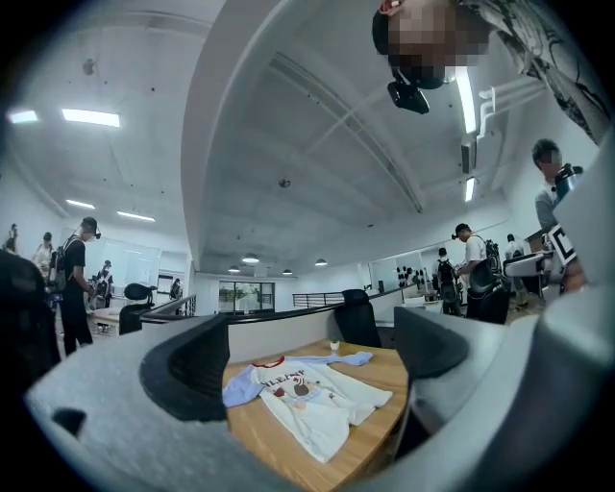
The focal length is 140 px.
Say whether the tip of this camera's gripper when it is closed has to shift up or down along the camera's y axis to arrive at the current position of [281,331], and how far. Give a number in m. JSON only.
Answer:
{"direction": "down", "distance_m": 0.552}

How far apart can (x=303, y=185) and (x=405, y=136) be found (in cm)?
238.9

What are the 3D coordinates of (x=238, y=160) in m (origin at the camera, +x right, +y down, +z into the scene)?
(-1.436, -1.606, 2.451)

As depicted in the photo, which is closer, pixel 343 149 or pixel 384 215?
pixel 343 149

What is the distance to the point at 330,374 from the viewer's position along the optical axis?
546mm

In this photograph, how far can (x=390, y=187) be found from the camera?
3472 mm

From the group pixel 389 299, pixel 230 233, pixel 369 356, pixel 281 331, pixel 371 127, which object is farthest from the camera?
pixel 230 233

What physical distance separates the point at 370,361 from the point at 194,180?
1955 millimetres

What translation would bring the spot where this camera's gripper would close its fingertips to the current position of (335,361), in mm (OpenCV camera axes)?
(123, 609, 559)

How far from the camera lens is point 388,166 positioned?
264.8 centimetres

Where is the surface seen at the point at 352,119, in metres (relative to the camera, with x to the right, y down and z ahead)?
(0.595, -1.837, 1.740)

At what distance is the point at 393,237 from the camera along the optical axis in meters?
4.917

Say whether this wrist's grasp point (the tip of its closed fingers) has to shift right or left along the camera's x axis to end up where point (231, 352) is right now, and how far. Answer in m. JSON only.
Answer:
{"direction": "left", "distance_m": 0.470}

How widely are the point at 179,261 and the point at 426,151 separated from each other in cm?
720.7

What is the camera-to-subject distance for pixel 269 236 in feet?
18.774

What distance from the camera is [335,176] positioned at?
309.8 cm

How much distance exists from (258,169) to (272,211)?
5.293 feet

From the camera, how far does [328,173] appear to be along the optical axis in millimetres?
3008

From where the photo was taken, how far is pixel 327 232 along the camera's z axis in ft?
19.096

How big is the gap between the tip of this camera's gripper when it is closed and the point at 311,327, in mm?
1137

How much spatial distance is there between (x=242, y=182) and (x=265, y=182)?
1.764 feet

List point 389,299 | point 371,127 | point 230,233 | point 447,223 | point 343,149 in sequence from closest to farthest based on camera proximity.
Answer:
point 371,127 < point 389,299 < point 343,149 < point 447,223 < point 230,233

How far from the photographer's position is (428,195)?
3.602 m

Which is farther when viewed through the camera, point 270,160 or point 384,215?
point 384,215

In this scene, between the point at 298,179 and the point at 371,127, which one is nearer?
the point at 371,127

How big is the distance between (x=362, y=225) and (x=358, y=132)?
404.7cm

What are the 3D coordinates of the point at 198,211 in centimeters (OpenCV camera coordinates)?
(-150.4, -40.9, 161.6)
